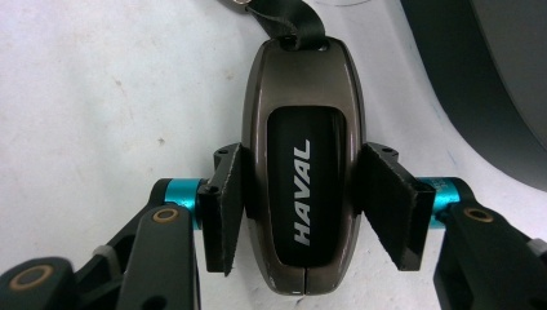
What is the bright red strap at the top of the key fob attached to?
The strap is black, not red; it's attached to the fob's top end.
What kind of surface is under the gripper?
It is a white or pale surface with a few small marks and specks on it.
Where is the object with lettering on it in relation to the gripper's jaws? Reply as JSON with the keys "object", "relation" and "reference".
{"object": "object with lettering", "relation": "between", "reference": "gripper jaws"}
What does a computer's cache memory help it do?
Get frequently used data faster.
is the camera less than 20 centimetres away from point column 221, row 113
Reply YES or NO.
YES
